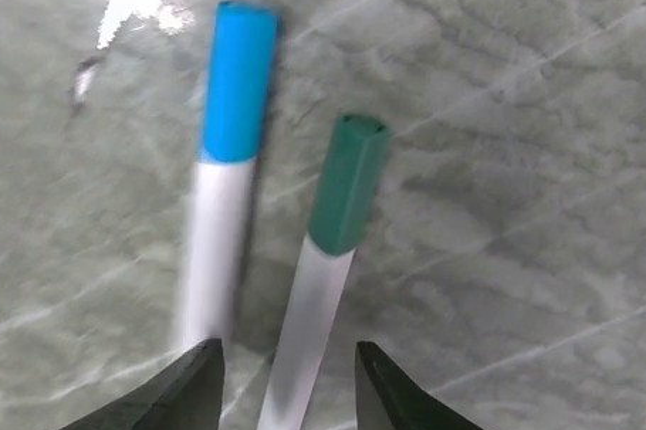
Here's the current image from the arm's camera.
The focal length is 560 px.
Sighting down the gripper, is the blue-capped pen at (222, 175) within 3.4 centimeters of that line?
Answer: no
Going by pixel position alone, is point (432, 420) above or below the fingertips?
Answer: below
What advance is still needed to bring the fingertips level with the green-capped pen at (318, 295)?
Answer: approximately 0.7 centimeters
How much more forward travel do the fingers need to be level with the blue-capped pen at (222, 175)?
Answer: approximately 1.6 centimeters
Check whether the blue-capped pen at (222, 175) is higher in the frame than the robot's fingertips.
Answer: yes
